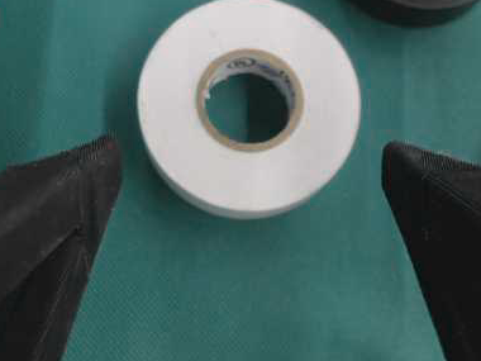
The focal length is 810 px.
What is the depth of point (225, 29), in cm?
27.6
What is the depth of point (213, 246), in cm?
27.4
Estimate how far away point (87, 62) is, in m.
0.287
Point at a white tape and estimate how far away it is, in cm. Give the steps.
Position in the image: (319, 110)
Edges: (146, 147), (352, 65)
Size in pixels = √((352 − 146)² + (147 − 65)²) = 222 px
Real size ≈ 7.5 cm
Distance from the camera = focal length × real size ÷ size in pixels = 810 × 7.5 ÷ 222 = 27.4 cm
